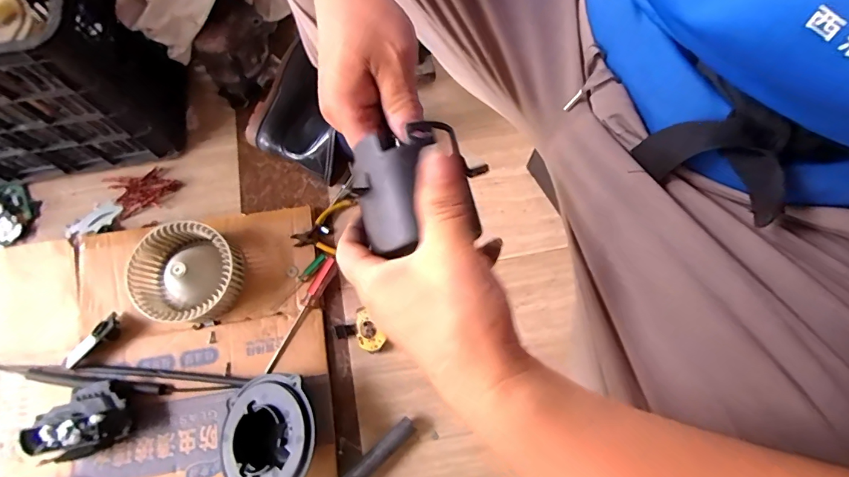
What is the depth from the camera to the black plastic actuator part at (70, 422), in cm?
57.6
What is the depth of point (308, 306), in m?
0.641
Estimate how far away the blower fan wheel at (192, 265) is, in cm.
63.5
